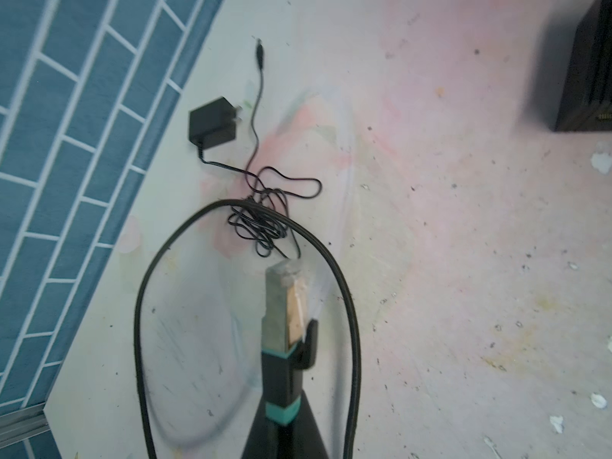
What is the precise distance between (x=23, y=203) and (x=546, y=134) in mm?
495

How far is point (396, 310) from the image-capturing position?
19.8 cm

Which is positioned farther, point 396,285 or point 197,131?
point 197,131

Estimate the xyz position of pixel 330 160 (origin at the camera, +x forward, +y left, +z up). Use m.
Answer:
(0.242, -0.021, 0.057)

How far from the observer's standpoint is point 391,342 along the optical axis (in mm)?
195

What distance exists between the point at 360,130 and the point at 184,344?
0.273 meters

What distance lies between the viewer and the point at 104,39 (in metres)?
0.284

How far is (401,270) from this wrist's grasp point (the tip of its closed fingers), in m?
0.142

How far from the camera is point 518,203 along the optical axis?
0.184 metres

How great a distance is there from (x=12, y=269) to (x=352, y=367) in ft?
1.379

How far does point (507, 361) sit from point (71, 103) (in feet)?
1.508

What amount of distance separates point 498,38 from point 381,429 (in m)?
0.277

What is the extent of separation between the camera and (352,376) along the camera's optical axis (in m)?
0.193

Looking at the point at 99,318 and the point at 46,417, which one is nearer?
the point at 99,318

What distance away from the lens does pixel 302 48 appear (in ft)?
0.911

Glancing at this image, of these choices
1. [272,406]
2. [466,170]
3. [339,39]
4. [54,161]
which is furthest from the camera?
[54,161]

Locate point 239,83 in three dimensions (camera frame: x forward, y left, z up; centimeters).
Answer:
(30.4, 7.9, 15.6)

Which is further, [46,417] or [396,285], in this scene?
[46,417]

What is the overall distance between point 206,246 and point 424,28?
0.272m

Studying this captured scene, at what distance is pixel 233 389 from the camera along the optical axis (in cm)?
23.6

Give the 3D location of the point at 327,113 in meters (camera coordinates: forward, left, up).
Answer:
(0.252, -0.019, 0.100)

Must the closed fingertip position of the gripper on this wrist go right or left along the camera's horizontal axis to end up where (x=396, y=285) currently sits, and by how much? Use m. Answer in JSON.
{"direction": "right", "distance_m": 0.078}

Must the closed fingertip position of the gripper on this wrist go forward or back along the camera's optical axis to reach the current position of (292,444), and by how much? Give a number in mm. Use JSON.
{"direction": "back", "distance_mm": 26}

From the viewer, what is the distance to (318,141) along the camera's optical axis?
9.85 inches

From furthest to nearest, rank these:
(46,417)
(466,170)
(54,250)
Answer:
1. (46,417)
2. (54,250)
3. (466,170)

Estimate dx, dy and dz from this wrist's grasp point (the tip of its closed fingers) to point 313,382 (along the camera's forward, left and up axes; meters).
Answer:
(0.120, -0.015, -0.062)

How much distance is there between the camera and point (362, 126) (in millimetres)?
236
